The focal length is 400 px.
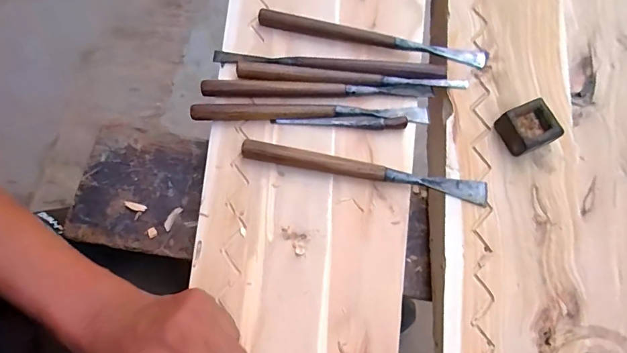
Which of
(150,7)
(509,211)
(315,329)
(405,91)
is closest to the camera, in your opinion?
(315,329)

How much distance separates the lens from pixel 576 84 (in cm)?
45.2

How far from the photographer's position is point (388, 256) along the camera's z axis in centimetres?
39.2

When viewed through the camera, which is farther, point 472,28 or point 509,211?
point 472,28

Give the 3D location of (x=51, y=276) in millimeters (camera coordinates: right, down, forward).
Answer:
(-214, 82, 325)

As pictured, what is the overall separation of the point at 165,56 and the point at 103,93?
0.220 m

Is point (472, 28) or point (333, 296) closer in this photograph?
point (333, 296)

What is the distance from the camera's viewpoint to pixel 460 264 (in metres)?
0.387

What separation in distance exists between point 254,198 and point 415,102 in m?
0.209

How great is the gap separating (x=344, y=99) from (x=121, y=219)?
0.286 meters

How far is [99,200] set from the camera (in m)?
0.462

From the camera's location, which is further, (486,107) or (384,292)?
(486,107)

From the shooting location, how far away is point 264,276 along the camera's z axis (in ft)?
1.246

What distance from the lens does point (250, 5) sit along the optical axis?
1.572 feet

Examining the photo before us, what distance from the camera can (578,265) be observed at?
0.389 m

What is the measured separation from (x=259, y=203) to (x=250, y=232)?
0.099 feet

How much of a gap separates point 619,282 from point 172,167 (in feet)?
1.590

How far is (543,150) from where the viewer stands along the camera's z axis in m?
0.425

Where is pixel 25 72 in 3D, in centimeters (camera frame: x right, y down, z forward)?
(-86.3, -31.3, 119.8)

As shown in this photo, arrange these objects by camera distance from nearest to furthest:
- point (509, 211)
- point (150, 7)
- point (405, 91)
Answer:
point (509, 211)
point (405, 91)
point (150, 7)

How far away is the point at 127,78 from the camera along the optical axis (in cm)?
116.8

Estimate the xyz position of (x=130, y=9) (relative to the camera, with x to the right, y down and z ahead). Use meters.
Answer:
(-0.568, -0.518, 1.240)

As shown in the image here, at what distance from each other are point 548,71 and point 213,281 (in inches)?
17.09
